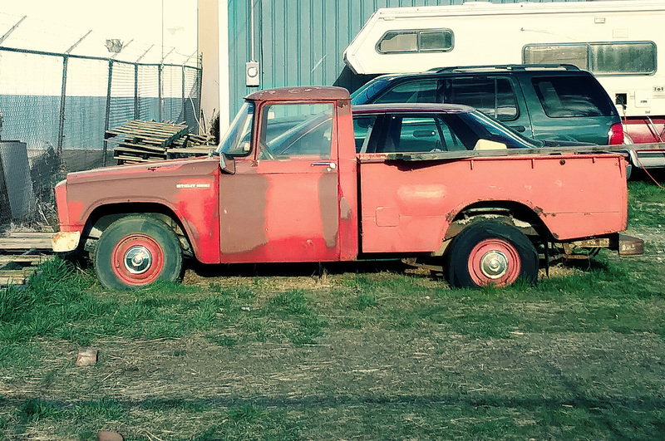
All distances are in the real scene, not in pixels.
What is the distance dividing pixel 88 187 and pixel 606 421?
15.3 ft

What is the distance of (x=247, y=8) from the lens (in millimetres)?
16688

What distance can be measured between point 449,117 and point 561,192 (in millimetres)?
1443

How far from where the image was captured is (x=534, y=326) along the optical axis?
6094 mm

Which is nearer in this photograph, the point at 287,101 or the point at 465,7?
the point at 287,101

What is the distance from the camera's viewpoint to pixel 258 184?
23.1 ft

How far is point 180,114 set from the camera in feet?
69.9

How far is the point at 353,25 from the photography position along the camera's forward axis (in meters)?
16.7

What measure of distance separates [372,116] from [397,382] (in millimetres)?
3738

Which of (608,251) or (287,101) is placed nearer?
(287,101)

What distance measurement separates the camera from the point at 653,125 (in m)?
14.1

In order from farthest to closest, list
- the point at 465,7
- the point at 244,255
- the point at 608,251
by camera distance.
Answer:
the point at 465,7
the point at 608,251
the point at 244,255

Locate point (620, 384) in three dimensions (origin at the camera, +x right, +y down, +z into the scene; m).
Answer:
(1.69, 0.96, 4.89)

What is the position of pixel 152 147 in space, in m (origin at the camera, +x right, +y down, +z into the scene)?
(-2.73, -1.11, 12.68)

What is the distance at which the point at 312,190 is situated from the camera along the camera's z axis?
7.02m

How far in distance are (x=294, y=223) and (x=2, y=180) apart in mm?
4873

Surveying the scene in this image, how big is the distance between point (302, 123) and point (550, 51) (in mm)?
8547

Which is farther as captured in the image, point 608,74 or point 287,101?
point 608,74

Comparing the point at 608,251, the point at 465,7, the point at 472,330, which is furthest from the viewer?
the point at 465,7

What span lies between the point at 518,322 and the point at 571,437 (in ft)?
7.00

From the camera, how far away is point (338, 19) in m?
16.7

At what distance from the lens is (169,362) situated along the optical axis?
5.35m

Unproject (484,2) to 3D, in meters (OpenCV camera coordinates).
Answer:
(2.64, -3.79, 14.55)
